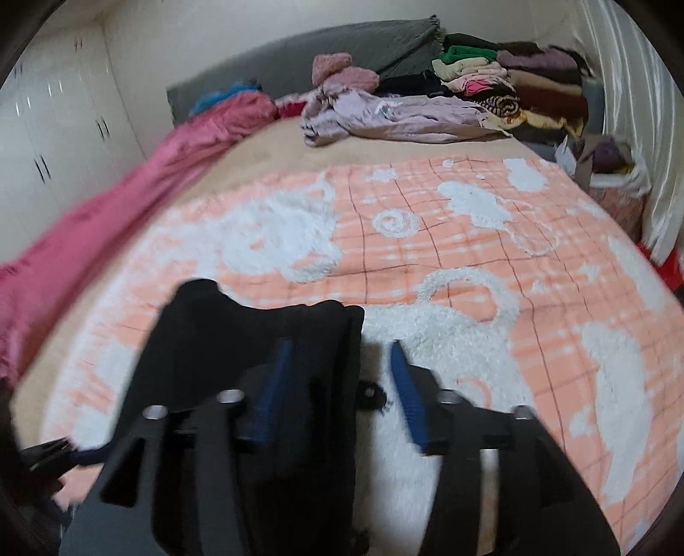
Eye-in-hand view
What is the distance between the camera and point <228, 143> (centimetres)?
I'd say 101 cm.
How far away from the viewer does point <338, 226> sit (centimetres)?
Estimated at 34 cm.
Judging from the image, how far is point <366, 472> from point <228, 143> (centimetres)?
My estimate is 128 cm.
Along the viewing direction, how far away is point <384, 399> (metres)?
About 0.18 m.
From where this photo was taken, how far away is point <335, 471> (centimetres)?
About 11 cm.
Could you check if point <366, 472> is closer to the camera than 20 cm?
Yes.
